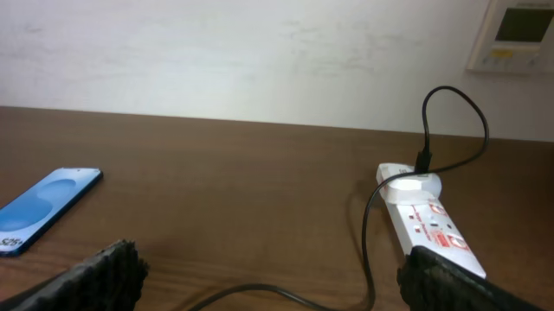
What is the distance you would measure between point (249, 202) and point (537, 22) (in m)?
0.590

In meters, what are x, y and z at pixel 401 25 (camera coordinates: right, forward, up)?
(0.235, 0.517, 0.240)

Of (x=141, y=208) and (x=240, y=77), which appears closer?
(x=141, y=208)

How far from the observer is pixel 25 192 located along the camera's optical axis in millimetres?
371

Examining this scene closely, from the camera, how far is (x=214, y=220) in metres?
0.351

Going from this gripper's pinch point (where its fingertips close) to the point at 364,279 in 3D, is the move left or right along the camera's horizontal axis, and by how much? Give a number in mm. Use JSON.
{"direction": "right", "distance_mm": 92}

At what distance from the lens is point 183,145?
1.711 ft

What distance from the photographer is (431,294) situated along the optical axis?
0.080 m

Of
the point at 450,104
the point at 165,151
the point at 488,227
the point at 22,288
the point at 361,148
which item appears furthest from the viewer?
the point at 450,104

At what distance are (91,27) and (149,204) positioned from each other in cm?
42.3

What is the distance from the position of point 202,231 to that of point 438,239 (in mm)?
265

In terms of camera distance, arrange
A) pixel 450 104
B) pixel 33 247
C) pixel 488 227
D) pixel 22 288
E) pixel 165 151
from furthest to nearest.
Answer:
1. pixel 450 104
2. pixel 165 151
3. pixel 488 227
4. pixel 33 247
5. pixel 22 288

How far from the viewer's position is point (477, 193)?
428 mm

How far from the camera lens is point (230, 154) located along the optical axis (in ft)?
1.647

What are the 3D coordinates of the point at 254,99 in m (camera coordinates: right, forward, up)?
(-0.044, 0.608, 0.118)

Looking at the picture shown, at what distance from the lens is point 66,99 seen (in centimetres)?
64.2

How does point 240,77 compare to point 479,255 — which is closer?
point 479,255

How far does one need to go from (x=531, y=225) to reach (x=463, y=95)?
294 mm

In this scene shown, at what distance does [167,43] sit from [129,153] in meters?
0.237

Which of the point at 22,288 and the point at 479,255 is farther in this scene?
the point at 479,255

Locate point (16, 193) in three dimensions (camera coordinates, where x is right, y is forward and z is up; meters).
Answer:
(-0.355, 0.383, -0.053)

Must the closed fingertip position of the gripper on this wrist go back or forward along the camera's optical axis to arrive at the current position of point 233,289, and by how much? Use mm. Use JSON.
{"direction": "forward", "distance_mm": 174}

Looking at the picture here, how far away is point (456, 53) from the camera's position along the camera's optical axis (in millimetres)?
532

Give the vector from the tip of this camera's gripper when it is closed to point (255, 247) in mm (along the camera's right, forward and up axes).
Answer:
(-21, 222, -70)

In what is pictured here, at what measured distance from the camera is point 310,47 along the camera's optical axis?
1.794 feet

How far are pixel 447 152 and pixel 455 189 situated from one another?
0.454ft

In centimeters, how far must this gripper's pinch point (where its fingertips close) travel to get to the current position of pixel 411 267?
4.5
